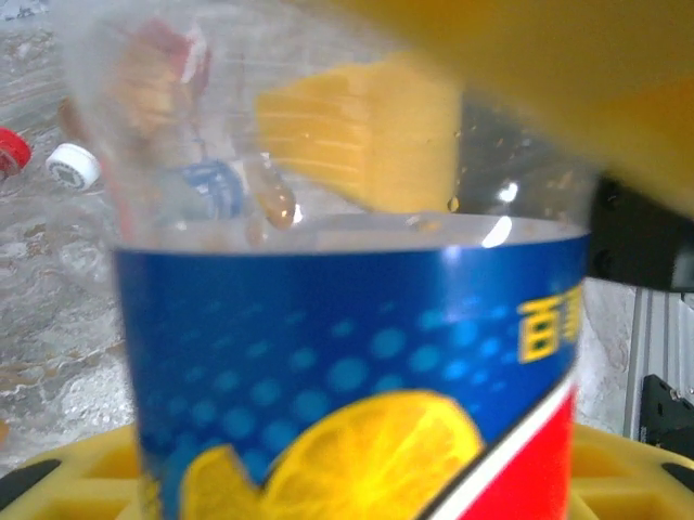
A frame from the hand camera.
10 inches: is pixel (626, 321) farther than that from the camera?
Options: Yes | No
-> Yes
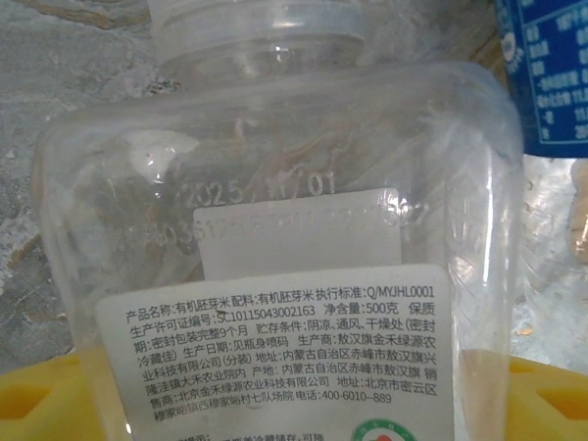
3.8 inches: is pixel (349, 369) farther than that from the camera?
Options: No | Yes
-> No
